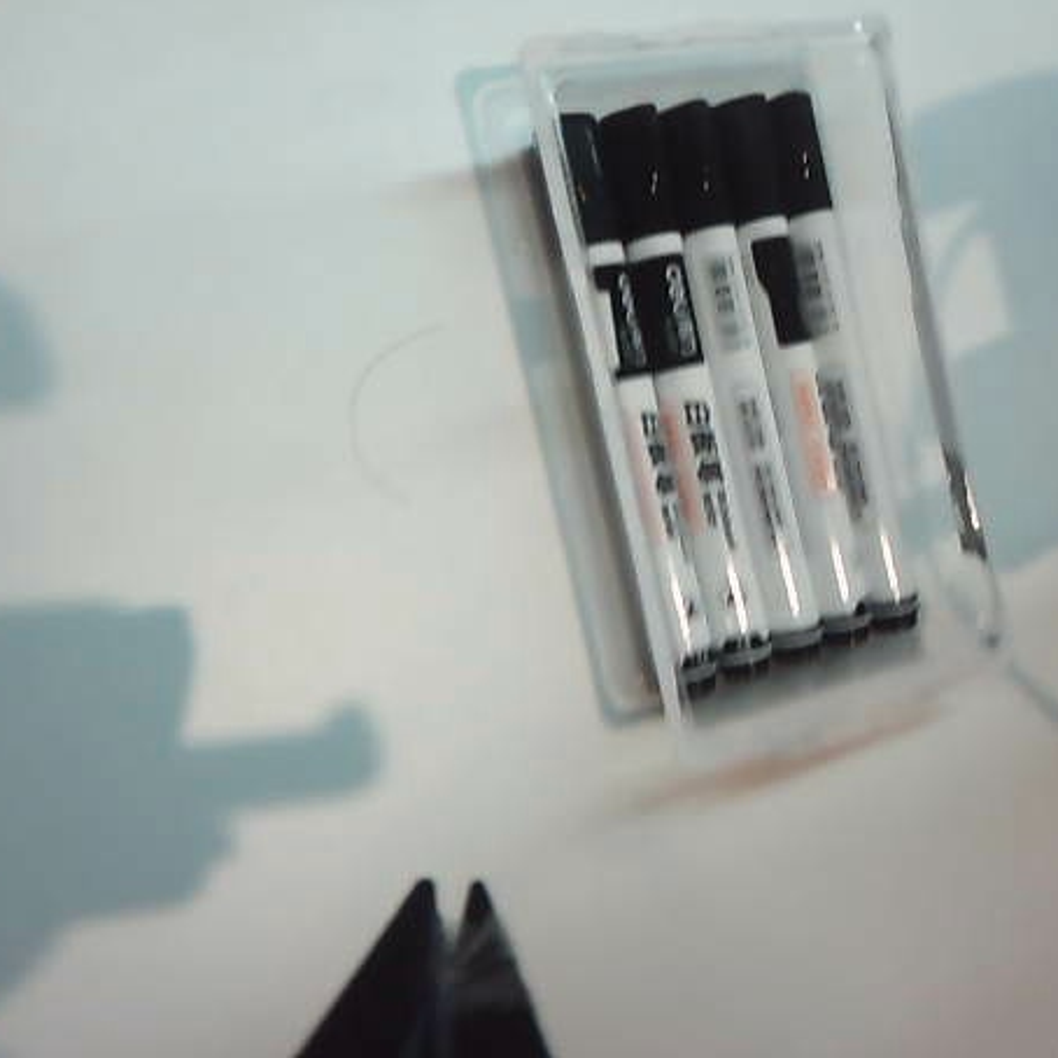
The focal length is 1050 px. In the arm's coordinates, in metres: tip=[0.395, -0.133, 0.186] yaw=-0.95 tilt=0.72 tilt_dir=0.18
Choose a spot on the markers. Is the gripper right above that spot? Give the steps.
Markers: at (730, 383)
Where the gripper would land: (270, 753)
Error right in the picture ≈ 0.103 m
Error up in the picture ≈ 0.090 m
Picture right, in the arm's axes = (cos(yaw), sin(yaw)) = (cos(-0.95), sin(-0.95)) = (0.582, -0.813)
Picture up, in the arm's axes = (-sin(yaw), cos(yaw)) = (0.813, 0.582)
Move = error right × picture right + error up × picture up = 0.103 × (0.582, -0.813) + 0.090 × (0.813, 0.582) = (0.133, -0.031) m
Target = tip + move = (0.395, -0.133) + (0.133, -0.031) = (0.528, -0.164) m
Distance to move = √(0.133² + (-0.031)²) = 0.137 m
Lined up (within 0.02 m)? 0.137 ≥ 0.02, so no
